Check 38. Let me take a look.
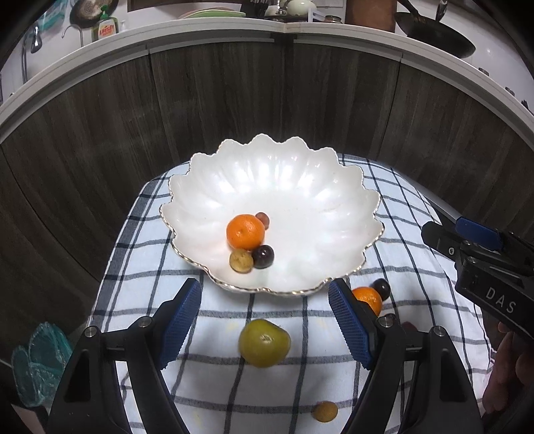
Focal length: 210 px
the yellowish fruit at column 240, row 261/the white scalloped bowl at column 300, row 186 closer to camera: the yellowish fruit
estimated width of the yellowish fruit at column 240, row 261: 27 mm
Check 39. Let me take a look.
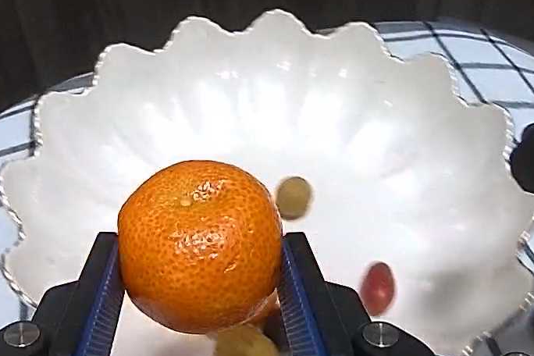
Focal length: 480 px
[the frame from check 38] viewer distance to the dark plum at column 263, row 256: 228 mm
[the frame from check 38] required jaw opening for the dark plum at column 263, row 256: 25 mm
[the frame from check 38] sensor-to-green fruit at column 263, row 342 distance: 152 mm
